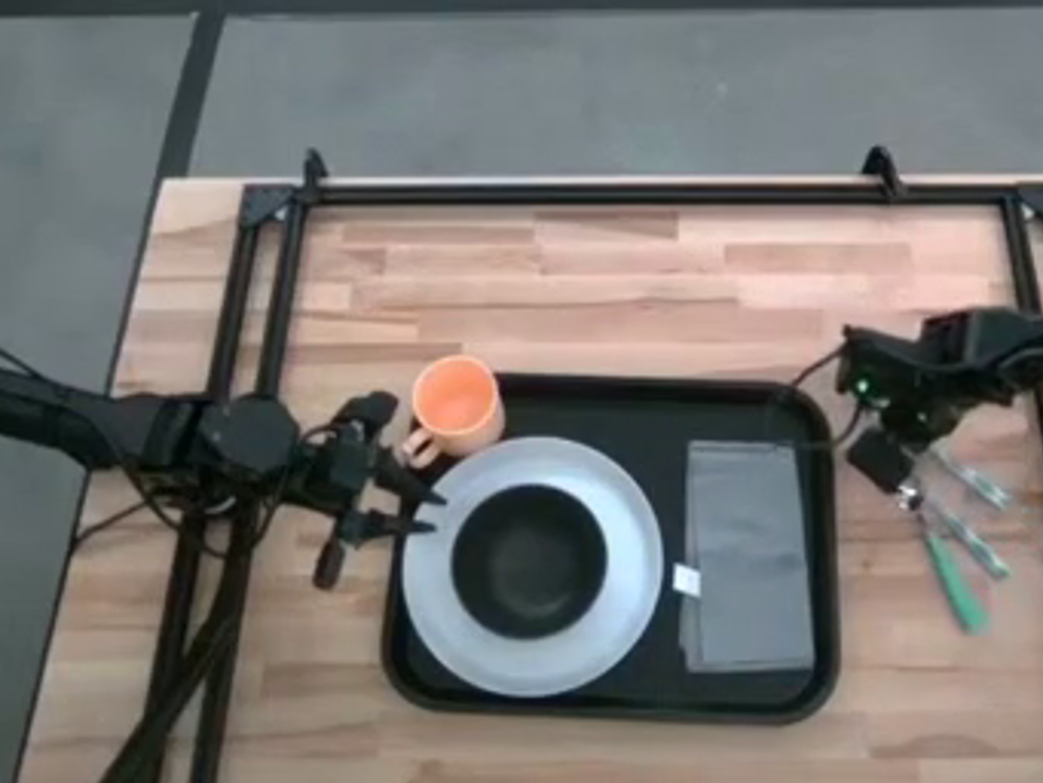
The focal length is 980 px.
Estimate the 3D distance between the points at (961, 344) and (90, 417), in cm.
74.9
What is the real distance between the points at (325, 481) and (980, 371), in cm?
56.4
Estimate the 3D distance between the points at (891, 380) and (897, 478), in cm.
13.3
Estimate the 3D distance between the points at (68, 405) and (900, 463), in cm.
76.5
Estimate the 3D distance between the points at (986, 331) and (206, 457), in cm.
67.2
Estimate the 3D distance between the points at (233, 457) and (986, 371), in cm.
62.0
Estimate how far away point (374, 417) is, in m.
0.927
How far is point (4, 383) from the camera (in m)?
0.821
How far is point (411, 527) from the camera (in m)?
0.923
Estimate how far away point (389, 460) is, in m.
0.920
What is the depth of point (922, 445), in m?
0.985
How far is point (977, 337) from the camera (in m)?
0.819
